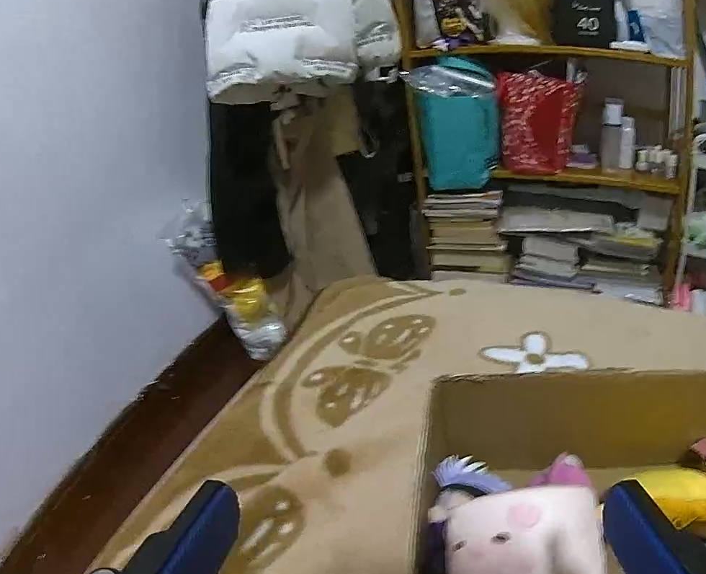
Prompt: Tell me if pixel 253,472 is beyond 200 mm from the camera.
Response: Yes.

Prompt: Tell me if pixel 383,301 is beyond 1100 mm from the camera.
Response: No.

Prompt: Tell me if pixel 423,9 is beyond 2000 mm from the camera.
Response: No.

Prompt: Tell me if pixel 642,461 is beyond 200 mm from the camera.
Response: Yes.

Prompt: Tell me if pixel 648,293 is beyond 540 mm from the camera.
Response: Yes.

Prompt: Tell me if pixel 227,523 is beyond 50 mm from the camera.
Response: Yes.

